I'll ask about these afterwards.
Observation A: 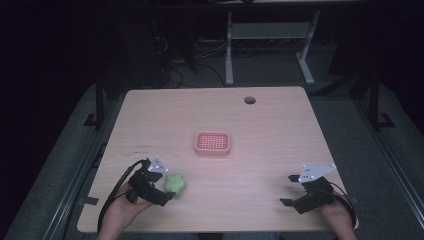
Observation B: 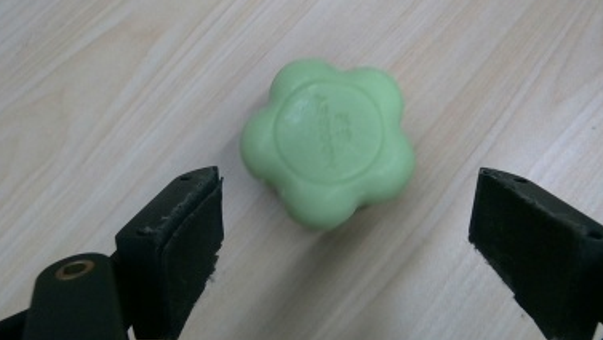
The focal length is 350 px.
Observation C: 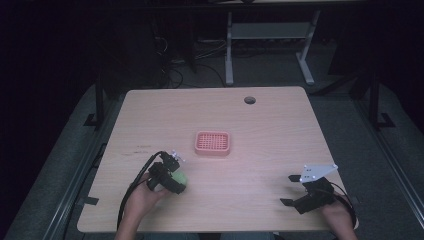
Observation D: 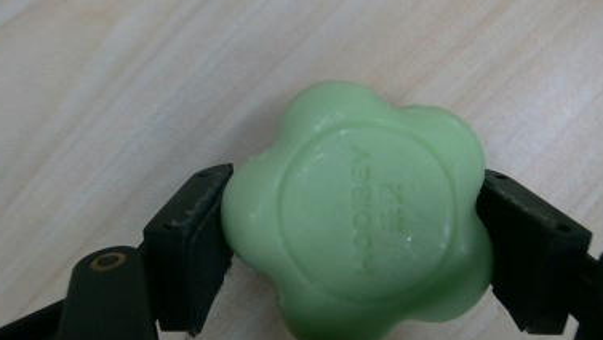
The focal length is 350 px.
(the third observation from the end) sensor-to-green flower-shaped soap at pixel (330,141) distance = 12.0 cm
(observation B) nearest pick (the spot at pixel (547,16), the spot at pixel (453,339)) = the spot at pixel (453,339)
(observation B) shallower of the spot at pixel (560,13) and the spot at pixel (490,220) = the spot at pixel (490,220)
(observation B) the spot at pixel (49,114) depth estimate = 16.9 cm
